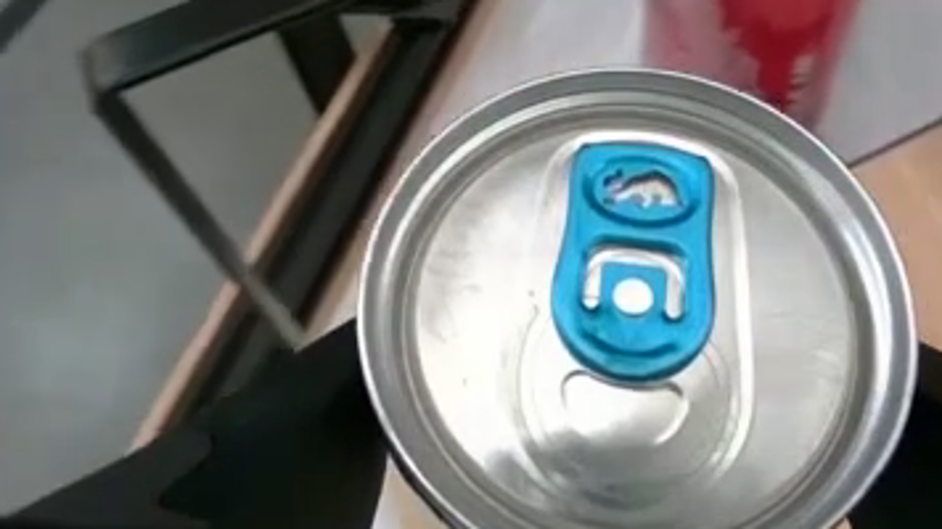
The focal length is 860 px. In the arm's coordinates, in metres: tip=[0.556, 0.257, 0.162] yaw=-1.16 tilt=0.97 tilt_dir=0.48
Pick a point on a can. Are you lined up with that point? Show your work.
Can: pixel (636, 326)
Going straight down, the gripper lands at: (592, 346)
Error right in the picture ≈ 0.005 m
Error up in the picture ≈ -0.011 m (measured parallel to the ground, though from here the point appears above the landing spot)
Picture right, in the arm's axes = (cos(yaw), sin(yaw)) = (cos(-1.16), sin(-1.16)) = (0.399, -0.917)
Picture up, in the arm's axes = (-sin(yaw), cos(yaw)) = (0.917, 0.399)
Move = error right · picture right + error up · picture up = 0.005 · (0.399, -0.917) + (-0.011) · (0.917, 0.399) = (-0.008, -0.009) m
Goal = tip + move = (0.556, 0.257) + (-0.008, -0.009) = (0.548, 0.248) m
Length of the move = √((-0.008)² + (-0.009)²) = 0.012 m
Lined up (within 0.02 m)? 0.012 < 0.02, so yes
